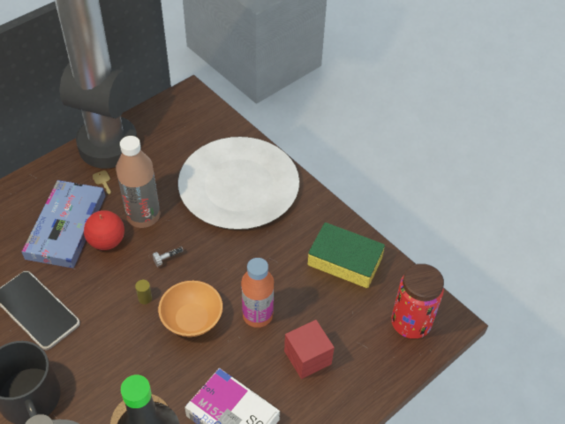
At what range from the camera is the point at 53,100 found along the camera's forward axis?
1499 mm

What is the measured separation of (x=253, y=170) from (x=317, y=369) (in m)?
0.407

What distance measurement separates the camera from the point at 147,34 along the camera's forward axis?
1563mm

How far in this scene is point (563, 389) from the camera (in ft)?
6.256

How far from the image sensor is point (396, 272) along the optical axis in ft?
4.183

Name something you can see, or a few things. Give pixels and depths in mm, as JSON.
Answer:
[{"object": "sponge", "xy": [345, 254], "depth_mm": 1249}, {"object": "phone", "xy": [37, 310], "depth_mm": 1205}]

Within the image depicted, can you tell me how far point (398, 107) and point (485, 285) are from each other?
704mm

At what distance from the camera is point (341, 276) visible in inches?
49.55

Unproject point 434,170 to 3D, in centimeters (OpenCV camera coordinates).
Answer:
(46.1, -12.4, 234.3)

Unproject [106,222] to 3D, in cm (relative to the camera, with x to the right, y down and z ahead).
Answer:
(-28.4, 1.6, 125.1)

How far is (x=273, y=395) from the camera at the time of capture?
1.135 metres

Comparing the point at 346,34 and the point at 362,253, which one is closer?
the point at 362,253

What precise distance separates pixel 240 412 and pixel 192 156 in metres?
0.508

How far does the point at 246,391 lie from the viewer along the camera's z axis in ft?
3.617

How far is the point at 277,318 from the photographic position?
121.6cm

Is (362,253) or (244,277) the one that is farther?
(362,253)

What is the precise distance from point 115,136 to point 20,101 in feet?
0.706

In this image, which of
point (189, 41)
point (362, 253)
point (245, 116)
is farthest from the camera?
point (189, 41)
